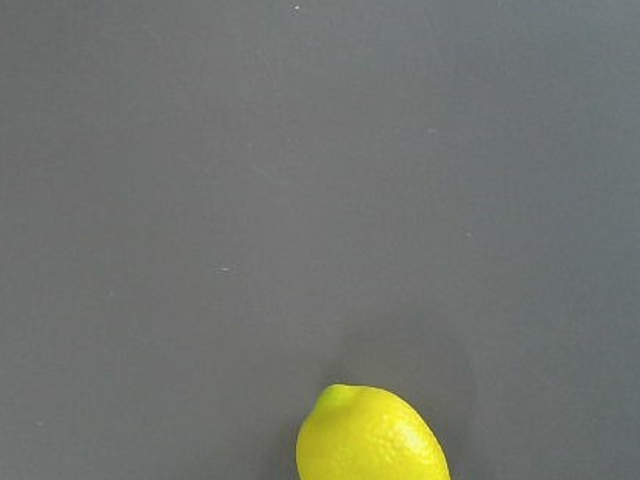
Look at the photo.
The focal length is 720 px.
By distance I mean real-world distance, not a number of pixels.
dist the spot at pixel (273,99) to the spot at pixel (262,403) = 15.5 cm
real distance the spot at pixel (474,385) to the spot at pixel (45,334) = 22.3 cm
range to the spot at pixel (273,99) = 36.1 cm
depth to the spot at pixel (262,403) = 36.6 cm
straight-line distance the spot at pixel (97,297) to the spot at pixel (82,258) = 2.0 cm
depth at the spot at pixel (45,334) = 34.4 cm
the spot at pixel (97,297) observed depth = 34.8 cm
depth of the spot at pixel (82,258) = 34.6 cm
